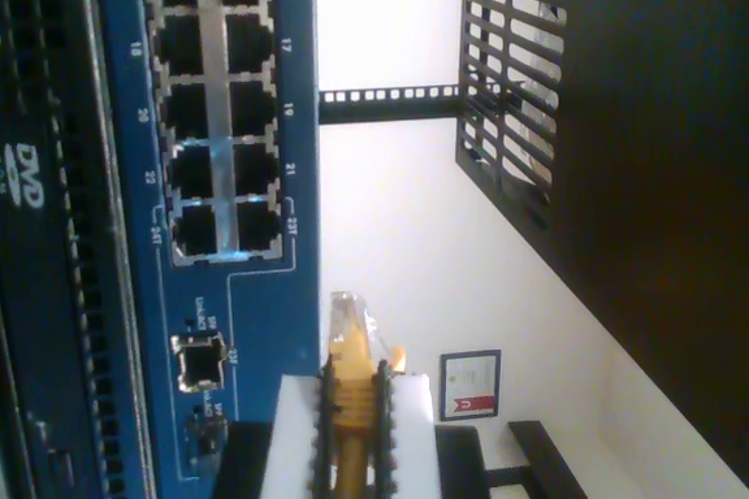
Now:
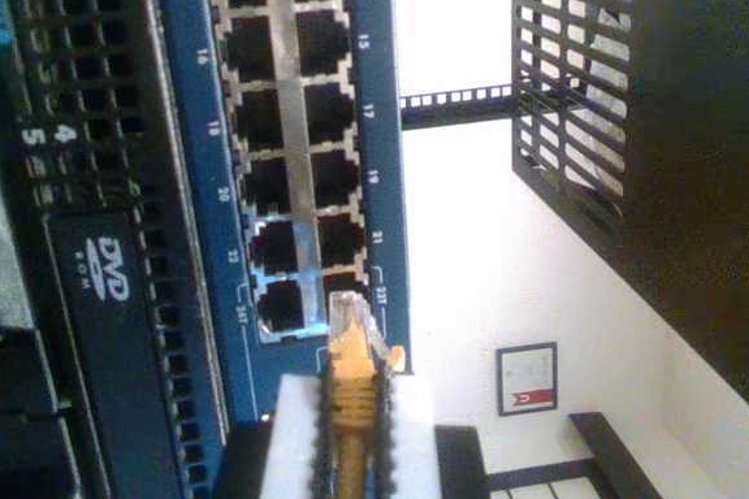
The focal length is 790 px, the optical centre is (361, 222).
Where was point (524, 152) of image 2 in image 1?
[468, 145]
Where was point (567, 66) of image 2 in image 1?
[509, 59]
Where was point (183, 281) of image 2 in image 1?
[98, 193]
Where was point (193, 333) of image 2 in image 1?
[104, 245]
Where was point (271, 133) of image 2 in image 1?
[192, 58]
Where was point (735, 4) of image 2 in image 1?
out of view
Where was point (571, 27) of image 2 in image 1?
[514, 22]
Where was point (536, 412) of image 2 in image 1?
[476, 418]
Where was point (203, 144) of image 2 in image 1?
[125, 64]
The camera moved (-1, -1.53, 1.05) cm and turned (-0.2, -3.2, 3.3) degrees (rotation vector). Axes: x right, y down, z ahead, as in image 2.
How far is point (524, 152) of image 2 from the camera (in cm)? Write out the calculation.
Match in image 1: (468, 145)
Lens distortion: small
Without the rotation = (468, 145) rotated by (0.2, 3.2, -3.3) degrees = (509, 134)
Disparity in y = 134 − 152 = -18 px
Pixels from centre = 134 − 222 = -88 px
Depth = (focal length × move down − pixels from centre × move ahead) ÷ disparity = (790 × (-1.53) − (-88) × 1.05) ÷ (-18) = (-1208.7 − (-92.4)) ÷ (-18) = -1116.3 ÷ (-18) = 62.0 cm
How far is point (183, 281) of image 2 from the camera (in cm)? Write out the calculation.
Match in image 1: (98, 193)
Lens distortion: small
Without the rotation = (98, 193) rotated by (0.2, 3.2, -3.3) degrees = (145, 204)
Disparity in y = 204 − 281 = -77 px
Pixels from centre = 204 − 222 = -18 px
Depth = (focal length × move down − pixels from centre × move ahead) ÷ disparity = (790 × (-1.53) − (-18) × 1.05) ÷ (-77) = (-1208.7 − (-18.9)) ÷ (-77) = -1189.8 ÷ (-77) = 15.5 cm
